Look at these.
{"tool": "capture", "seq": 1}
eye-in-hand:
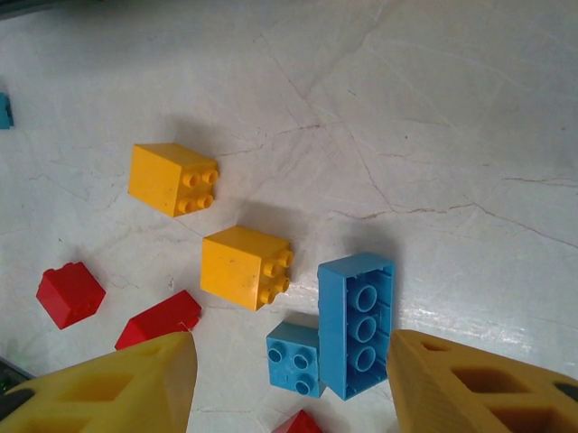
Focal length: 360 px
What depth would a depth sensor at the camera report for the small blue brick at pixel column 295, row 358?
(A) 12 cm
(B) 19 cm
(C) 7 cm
B
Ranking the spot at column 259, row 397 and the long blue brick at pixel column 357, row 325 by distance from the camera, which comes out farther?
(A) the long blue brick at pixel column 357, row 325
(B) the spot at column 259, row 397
B
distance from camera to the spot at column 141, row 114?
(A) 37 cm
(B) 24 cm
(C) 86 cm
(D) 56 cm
B
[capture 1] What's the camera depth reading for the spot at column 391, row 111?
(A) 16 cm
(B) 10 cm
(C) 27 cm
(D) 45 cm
A
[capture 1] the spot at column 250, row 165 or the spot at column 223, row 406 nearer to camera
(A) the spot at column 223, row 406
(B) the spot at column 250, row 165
B
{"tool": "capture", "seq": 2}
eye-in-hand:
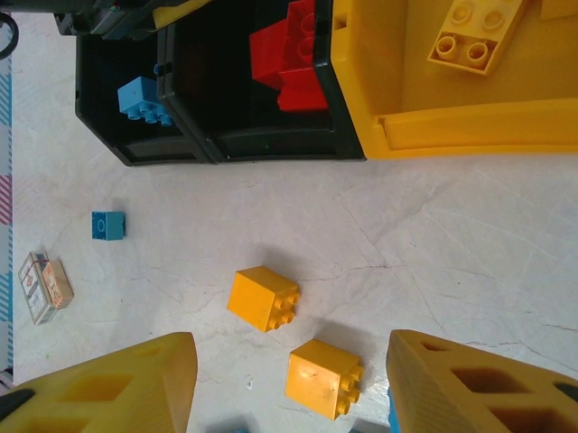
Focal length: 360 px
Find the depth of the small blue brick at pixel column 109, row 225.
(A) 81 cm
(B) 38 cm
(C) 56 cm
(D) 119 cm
B
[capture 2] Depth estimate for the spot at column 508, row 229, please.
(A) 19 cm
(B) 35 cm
A
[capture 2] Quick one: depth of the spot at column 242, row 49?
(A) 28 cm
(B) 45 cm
A
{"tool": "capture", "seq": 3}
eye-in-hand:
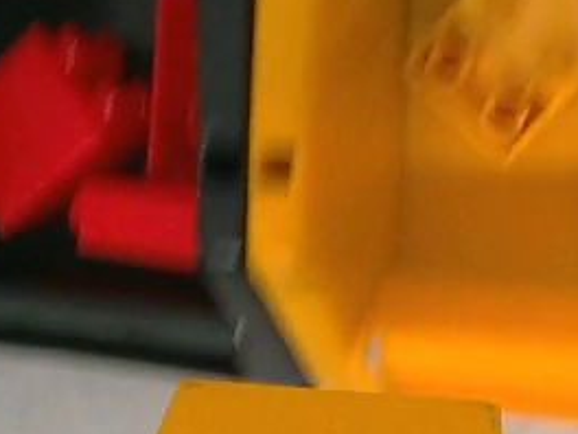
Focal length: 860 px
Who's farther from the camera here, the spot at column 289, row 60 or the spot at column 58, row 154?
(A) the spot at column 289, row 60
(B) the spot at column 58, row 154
B
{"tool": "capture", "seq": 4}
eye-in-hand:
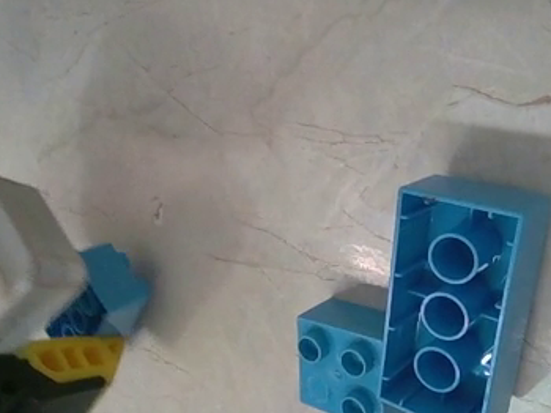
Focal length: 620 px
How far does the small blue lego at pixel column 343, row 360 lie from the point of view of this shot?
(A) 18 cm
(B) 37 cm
A
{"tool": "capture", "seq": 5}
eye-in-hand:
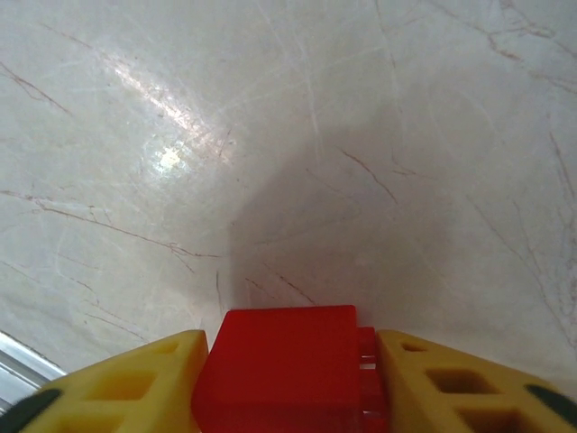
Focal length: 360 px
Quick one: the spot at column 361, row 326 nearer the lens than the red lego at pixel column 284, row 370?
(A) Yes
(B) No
B
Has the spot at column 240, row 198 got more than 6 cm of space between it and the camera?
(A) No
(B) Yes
B
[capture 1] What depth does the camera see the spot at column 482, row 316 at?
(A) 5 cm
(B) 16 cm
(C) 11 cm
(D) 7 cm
B
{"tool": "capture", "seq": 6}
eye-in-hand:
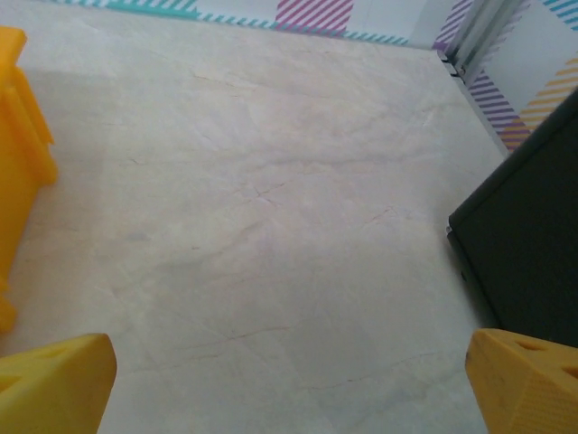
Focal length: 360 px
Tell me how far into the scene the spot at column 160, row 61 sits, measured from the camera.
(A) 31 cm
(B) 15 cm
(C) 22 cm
A
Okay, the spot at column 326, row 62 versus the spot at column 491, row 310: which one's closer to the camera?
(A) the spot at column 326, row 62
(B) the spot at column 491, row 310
B
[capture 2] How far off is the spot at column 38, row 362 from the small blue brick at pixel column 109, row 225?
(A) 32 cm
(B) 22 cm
A
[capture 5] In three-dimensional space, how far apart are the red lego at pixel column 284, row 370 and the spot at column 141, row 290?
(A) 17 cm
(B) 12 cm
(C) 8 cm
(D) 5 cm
D
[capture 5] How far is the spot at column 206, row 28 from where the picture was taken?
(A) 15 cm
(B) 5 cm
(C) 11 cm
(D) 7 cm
D
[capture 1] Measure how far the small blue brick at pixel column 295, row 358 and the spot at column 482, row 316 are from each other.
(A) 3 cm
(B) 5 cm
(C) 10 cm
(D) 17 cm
C
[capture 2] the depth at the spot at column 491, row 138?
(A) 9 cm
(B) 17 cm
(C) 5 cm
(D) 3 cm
B
